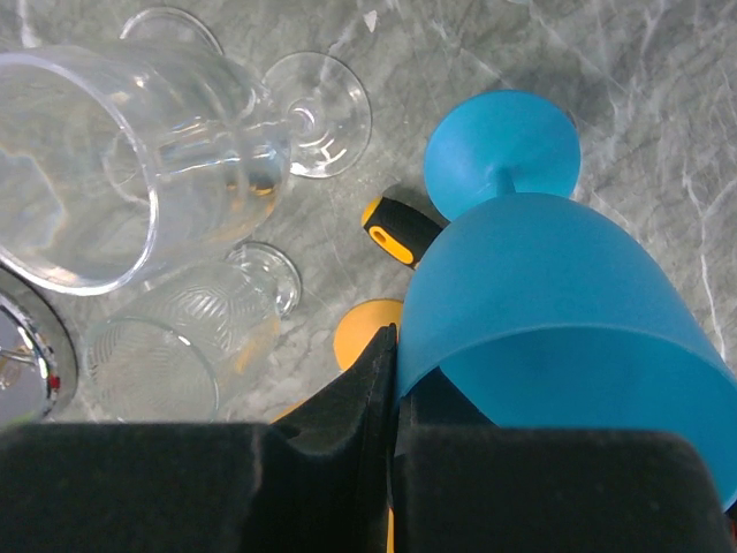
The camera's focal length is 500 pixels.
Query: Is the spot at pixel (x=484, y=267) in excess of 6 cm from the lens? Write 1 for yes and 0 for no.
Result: 1
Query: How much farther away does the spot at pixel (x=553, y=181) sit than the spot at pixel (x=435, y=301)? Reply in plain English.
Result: The gap is 11.8 cm.
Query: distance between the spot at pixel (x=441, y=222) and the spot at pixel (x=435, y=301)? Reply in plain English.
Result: The distance is about 18.7 cm.
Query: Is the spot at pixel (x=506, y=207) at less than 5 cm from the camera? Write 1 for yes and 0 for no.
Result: 0
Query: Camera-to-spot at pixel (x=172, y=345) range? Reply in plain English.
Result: About 22.7 cm from the camera.
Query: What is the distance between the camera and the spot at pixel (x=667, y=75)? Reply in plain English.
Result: Somewhere near 23.2 cm.
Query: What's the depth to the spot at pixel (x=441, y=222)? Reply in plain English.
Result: About 28.8 cm from the camera.
